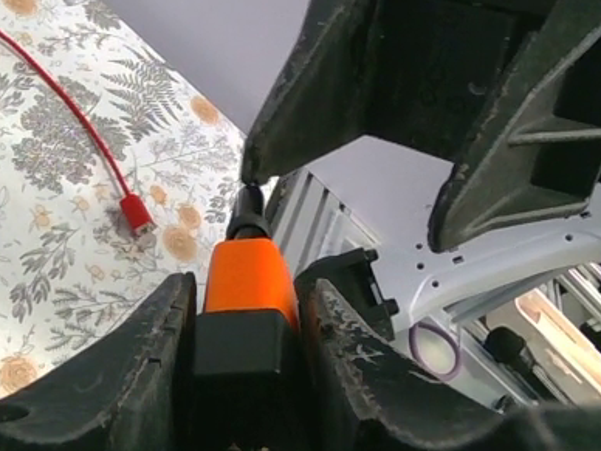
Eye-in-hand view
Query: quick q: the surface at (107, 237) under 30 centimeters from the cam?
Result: No
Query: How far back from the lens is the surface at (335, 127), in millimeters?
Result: 209 millimeters
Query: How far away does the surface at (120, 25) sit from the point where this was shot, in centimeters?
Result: 76.2 centimeters
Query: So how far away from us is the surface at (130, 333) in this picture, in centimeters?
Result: 10.4 centimeters
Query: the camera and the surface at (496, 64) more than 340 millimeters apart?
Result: No
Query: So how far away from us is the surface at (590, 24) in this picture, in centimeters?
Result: 16.6 centimeters
